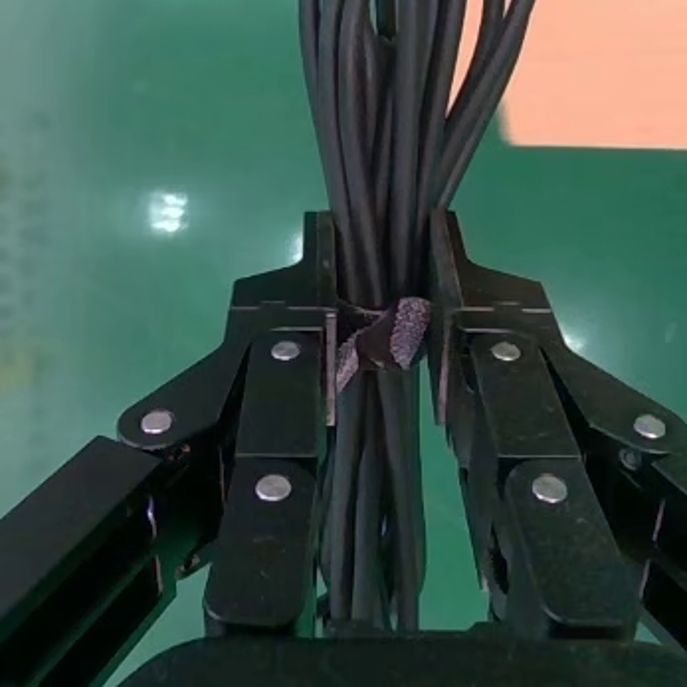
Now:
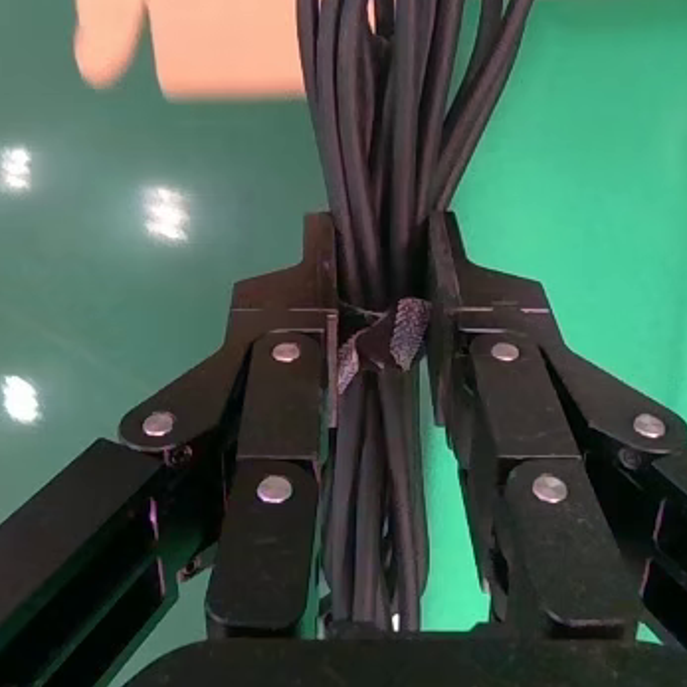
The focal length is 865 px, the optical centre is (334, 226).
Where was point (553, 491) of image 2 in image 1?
on the gripper
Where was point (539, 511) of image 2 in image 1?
on the gripper
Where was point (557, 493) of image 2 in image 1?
on the gripper
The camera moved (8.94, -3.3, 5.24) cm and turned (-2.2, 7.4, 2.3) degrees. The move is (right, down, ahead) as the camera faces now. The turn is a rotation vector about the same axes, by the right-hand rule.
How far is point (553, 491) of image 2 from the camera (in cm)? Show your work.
Match in image 1: it moves with the camera, so can't triangulate
Estimated depth ≈ 9.3 cm
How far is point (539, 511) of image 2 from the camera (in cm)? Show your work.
Match in image 1: it moves with the camera, so can't triangulate
Estimated depth ≈ 9.1 cm
